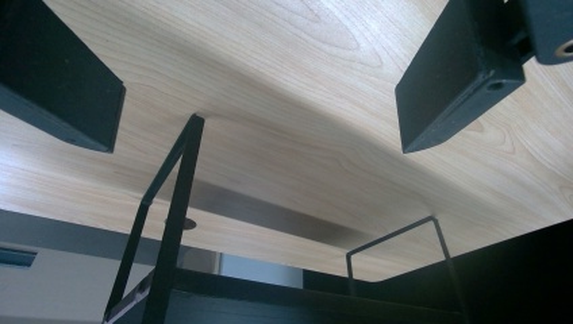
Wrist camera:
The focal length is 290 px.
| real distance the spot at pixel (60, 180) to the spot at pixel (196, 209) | 200 millimetres. |
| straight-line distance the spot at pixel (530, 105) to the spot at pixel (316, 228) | 389 millimetres. |
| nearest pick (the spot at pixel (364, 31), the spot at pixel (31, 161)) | The spot at pixel (364, 31). |
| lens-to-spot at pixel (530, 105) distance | 334 millimetres. |
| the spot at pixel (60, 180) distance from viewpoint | 421 millimetres. |
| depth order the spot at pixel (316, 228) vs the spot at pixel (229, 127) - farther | The spot at pixel (316, 228). |
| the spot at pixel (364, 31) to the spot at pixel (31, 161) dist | 441 millimetres. |
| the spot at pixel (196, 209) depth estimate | 506 millimetres. |
